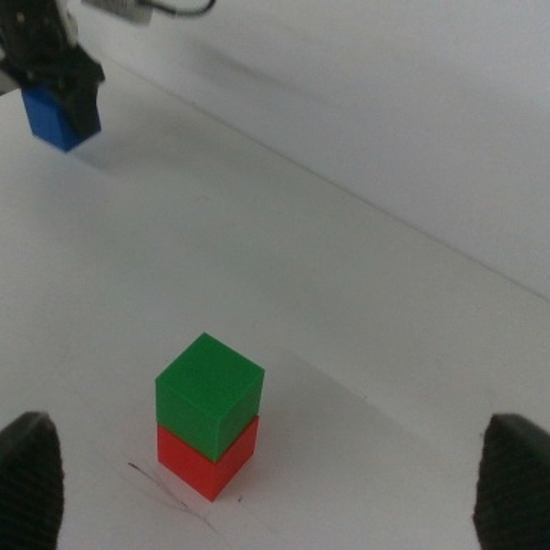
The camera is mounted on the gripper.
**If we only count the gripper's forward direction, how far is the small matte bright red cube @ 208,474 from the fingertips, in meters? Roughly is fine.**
0.29 meters

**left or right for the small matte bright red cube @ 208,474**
left

